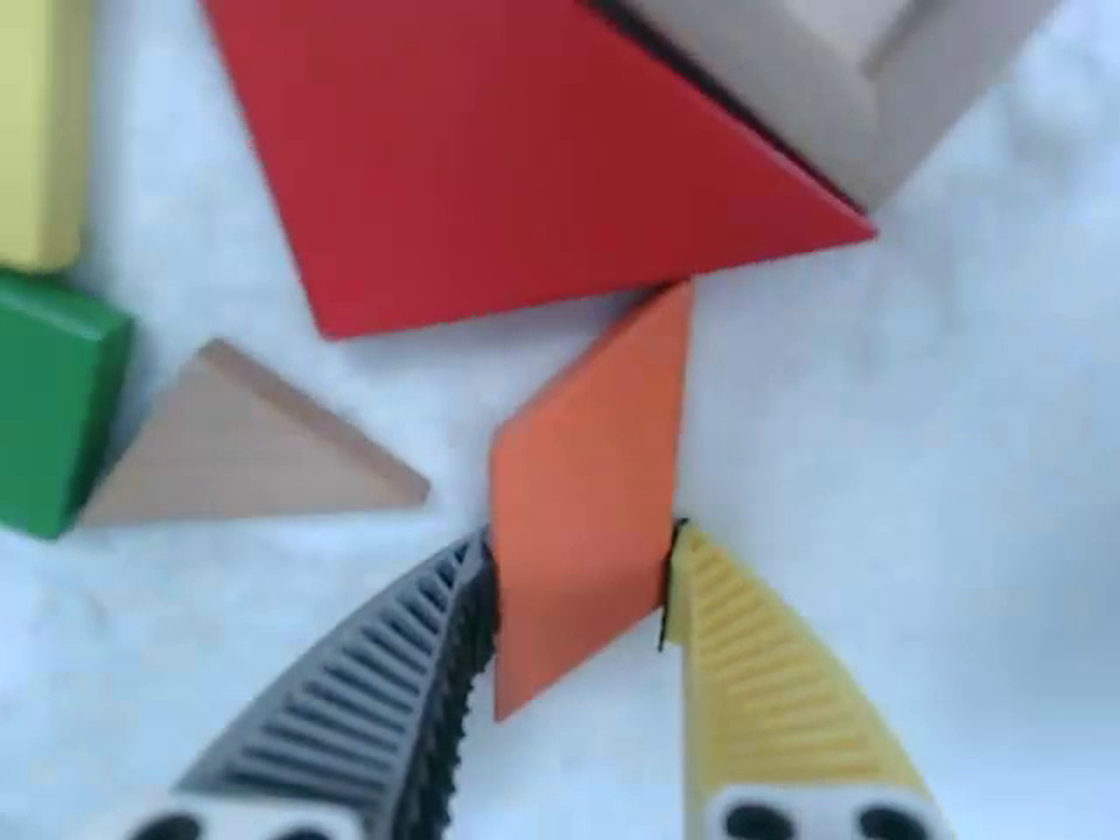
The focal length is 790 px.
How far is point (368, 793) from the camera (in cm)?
7.9
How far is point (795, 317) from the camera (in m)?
0.106
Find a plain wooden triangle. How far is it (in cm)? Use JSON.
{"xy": [237, 452], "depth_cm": 10.8}
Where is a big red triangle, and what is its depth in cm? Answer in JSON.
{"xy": [510, 142], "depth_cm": 9.1}
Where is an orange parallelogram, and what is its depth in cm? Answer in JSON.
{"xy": [587, 475], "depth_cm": 10.5}
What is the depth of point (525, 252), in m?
0.096
